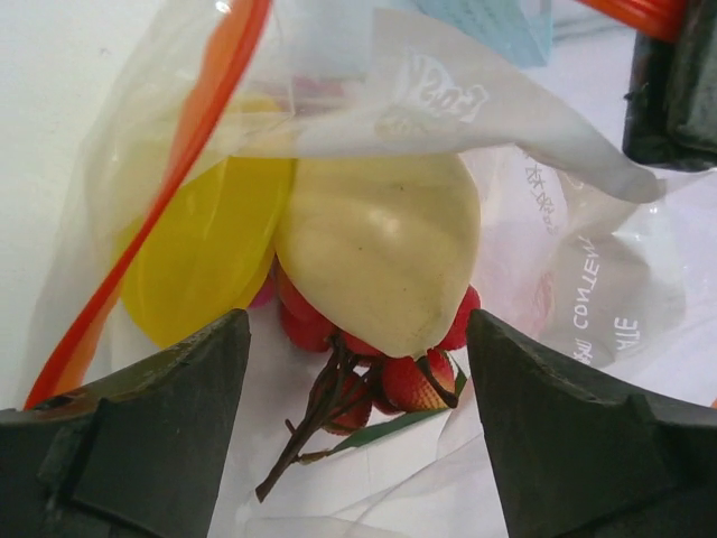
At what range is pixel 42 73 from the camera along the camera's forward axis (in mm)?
138

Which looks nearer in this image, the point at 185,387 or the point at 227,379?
the point at 185,387

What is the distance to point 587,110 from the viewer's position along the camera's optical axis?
0.676 m

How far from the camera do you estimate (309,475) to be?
0.276m

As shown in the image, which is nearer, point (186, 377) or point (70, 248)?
point (186, 377)

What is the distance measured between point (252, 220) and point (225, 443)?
2.70 inches

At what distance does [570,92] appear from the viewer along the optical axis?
691mm

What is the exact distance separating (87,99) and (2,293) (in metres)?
0.070

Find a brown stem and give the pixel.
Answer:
[370,381]

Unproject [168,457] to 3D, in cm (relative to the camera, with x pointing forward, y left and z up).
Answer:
(8.6, 3.8, -3.7)

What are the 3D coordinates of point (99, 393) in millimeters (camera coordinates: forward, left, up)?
(79, 48, -23)

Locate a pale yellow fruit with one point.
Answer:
(381,241)

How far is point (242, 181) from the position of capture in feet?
0.467

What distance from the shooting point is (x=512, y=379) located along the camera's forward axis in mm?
105

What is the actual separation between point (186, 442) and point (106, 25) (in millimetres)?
148

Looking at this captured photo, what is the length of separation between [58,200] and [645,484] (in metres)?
0.171

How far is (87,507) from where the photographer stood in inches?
2.51

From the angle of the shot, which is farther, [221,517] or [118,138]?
[221,517]

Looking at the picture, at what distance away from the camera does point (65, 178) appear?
14.5 centimetres
